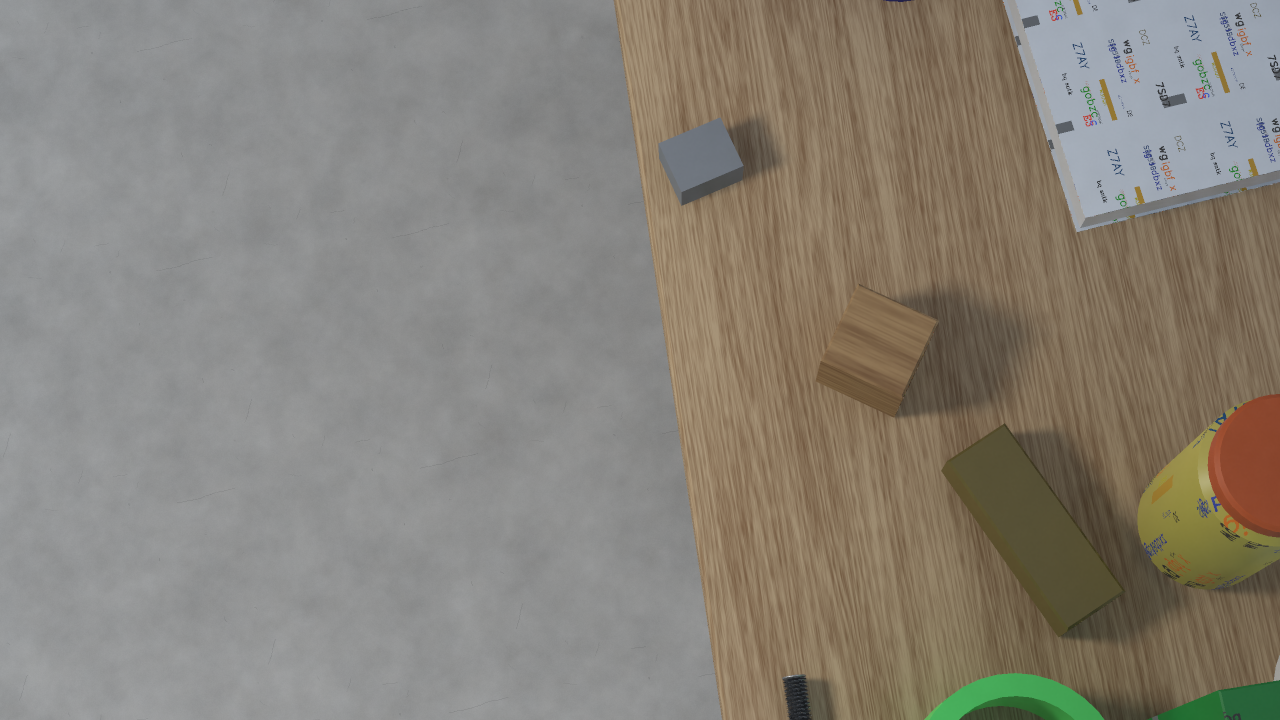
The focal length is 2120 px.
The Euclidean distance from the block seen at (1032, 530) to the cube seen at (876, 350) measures 11.3 centimetres.
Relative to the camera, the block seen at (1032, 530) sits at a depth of 101.2 centimetres.
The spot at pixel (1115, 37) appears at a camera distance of 107.7 centimetres.
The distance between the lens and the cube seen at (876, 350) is 101.8 centimetres.
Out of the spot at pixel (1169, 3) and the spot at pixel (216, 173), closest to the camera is the spot at pixel (1169, 3).
